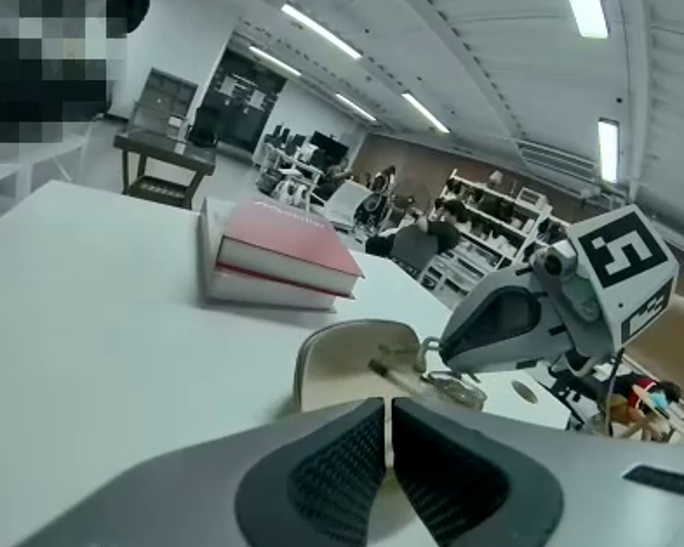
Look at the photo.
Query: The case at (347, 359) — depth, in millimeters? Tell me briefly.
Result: The case at (347, 359) sits 236 mm from the camera.
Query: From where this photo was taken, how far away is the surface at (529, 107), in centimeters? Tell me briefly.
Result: The surface at (529, 107) sits 255.9 cm from the camera.
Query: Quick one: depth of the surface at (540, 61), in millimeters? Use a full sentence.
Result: The z-distance from the camera to the surface at (540, 61) is 1708 mm.
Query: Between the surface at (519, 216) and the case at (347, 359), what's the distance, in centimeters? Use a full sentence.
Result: The direct distance between the surface at (519, 216) and the case at (347, 359) works out to 446.9 cm.
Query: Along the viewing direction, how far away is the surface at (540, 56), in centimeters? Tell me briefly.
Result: The depth of the surface at (540, 56) is 164.4 cm.
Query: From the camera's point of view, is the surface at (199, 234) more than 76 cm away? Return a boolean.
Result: False
